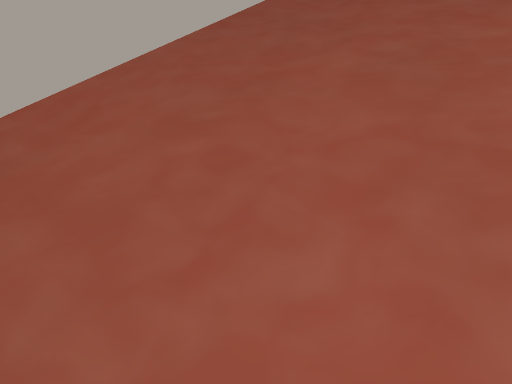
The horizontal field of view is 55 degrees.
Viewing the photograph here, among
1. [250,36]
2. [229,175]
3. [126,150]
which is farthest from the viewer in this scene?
[250,36]

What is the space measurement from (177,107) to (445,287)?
29.9cm

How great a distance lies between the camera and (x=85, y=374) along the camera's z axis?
215 mm

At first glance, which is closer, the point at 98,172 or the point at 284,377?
the point at 284,377

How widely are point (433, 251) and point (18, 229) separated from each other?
0.25m

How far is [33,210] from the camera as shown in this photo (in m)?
0.33

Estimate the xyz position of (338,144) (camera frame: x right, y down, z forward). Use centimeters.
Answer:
(6.0, -3.5, 35.6)

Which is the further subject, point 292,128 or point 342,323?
point 292,128

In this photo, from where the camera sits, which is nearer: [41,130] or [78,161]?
[78,161]

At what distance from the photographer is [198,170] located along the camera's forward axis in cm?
35.0

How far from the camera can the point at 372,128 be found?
1.214 ft

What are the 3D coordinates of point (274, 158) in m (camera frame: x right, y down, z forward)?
(0.013, -0.024, 0.351)

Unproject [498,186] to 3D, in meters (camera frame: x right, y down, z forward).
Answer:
(0.144, -0.003, 0.291)

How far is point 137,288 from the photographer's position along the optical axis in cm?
25.7

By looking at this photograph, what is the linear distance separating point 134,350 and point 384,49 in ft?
1.34

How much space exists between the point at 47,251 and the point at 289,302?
6.03 inches

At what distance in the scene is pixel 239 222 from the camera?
11.54 inches

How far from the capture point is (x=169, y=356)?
0.22 m

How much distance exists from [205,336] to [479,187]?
7.26 inches

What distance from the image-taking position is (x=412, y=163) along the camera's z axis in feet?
1.06

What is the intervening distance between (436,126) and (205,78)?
9.61 inches

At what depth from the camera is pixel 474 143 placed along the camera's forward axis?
33.4 centimetres

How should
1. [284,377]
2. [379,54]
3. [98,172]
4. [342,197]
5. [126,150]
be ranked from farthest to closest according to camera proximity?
[379,54]
[126,150]
[98,172]
[342,197]
[284,377]
